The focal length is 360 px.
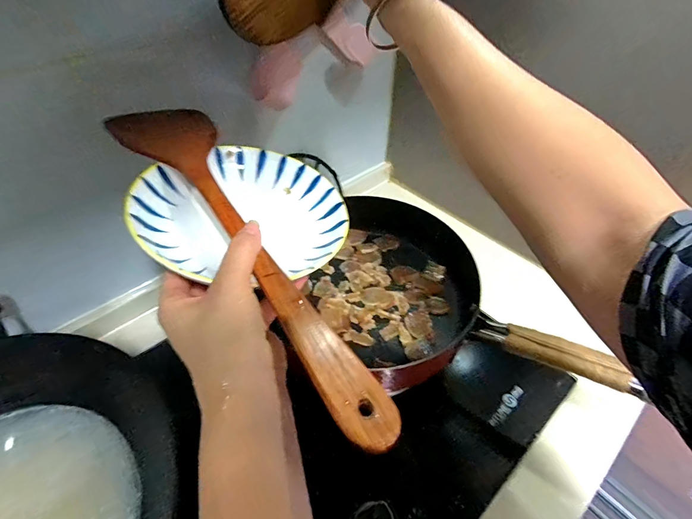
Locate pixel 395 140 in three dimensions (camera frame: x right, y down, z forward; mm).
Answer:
(106, -253, 772)

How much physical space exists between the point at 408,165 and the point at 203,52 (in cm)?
47.3

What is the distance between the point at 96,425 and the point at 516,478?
18.08 inches

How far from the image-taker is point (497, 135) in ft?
0.848

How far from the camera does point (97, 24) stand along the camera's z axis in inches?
25.56

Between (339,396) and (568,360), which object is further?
(568,360)

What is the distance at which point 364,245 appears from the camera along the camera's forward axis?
0.557m

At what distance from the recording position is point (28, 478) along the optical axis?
13.23 inches

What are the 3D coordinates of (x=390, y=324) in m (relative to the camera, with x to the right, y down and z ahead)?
(0.057, 0.083, 0.466)

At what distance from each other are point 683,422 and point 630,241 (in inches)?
3.83

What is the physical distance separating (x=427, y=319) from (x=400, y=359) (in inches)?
2.75

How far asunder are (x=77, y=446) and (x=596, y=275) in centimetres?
46.7

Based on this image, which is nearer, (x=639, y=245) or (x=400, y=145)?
(x=639, y=245)

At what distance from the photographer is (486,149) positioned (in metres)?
0.267

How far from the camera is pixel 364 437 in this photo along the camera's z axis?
0.628 feet

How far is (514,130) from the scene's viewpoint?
0.819 ft

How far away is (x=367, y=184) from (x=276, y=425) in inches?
26.16

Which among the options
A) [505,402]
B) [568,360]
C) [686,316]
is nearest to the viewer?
[686,316]

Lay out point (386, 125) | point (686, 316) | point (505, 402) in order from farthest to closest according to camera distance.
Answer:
point (386, 125) > point (505, 402) > point (686, 316)

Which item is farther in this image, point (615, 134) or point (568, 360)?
point (568, 360)

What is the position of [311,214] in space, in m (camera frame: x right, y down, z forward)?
(-0.034, -0.044, 0.352)

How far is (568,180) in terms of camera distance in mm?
227

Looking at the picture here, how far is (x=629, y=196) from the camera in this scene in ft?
0.715
